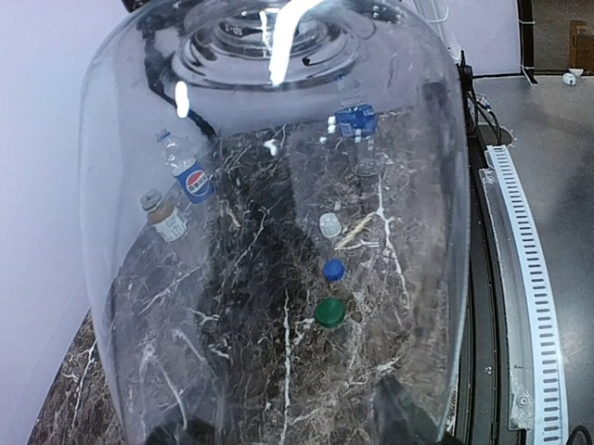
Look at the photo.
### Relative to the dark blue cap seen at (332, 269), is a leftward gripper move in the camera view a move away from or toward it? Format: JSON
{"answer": "away from"}

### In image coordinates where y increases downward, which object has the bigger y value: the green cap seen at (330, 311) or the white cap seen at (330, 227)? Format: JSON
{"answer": "the green cap"}

